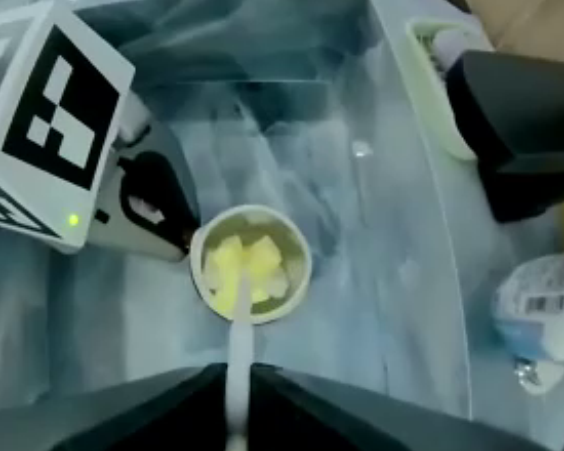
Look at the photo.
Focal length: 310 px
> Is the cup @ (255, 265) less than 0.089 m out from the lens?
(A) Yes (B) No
(B) No
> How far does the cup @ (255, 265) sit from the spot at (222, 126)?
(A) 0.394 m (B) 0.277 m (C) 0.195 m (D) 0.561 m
(C) 0.195 m
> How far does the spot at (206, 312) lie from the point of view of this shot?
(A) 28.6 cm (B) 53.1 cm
(A) 28.6 cm
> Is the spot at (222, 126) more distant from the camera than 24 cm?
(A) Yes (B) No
(A) Yes
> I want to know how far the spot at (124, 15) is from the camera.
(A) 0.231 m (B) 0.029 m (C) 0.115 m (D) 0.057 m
(A) 0.231 m
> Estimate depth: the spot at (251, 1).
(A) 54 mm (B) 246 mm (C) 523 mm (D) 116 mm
(B) 246 mm
